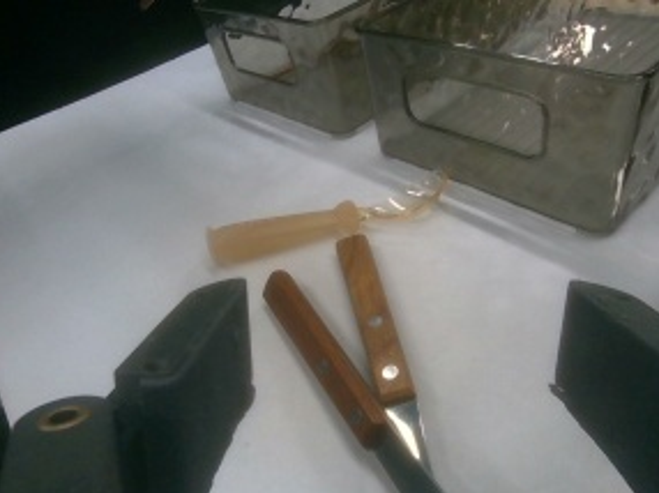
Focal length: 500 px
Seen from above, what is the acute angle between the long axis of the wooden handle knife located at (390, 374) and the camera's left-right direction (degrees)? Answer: 81
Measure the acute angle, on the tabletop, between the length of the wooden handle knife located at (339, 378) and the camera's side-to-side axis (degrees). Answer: 64
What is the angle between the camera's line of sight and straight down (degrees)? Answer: 51
